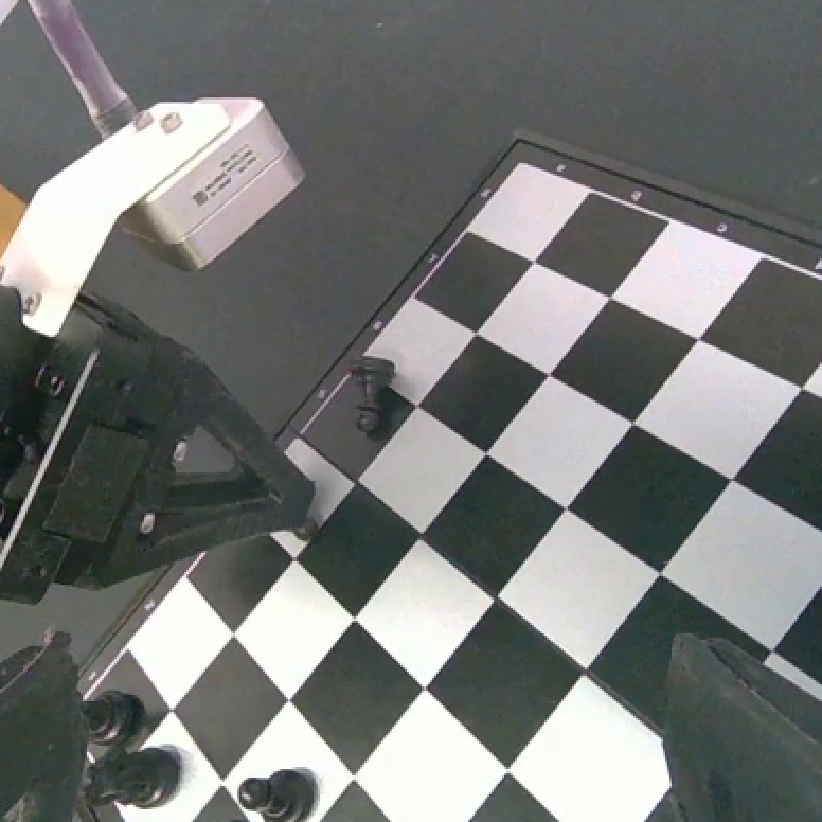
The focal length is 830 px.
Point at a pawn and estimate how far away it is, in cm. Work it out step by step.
Location: (284, 797)
Endpoints: (263, 816), (293, 772)
Size in pixels = √((293 − 263)² + (816 − 772)²) = 53 px
Real size ≈ 1.4 cm
Depth = focal length × real size / size in pixels = 830 × 1.4 / 53 = 21.9 cm
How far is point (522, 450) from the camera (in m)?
0.251
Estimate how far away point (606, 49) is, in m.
0.328
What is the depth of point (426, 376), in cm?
28.0
